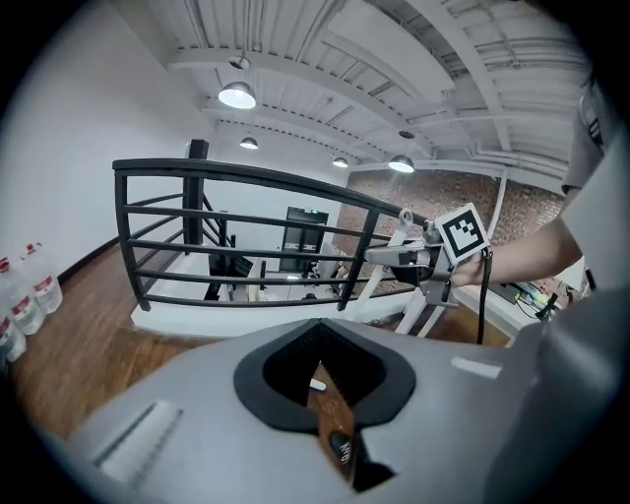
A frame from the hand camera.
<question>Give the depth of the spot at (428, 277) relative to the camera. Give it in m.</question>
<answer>Depth: 0.21 meters.</answer>
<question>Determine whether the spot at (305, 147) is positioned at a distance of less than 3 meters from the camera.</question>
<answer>Nope</answer>
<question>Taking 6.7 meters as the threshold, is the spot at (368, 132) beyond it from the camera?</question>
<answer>Nope</answer>
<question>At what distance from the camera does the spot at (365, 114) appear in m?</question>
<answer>Approximately 2.52 meters.</answer>
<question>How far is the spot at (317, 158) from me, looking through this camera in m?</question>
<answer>That's 5.33 meters.</answer>
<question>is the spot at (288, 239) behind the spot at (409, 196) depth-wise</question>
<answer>Yep</answer>
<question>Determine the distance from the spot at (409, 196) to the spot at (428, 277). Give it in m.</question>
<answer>Roughly 4.37 meters in a straight line.</answer>
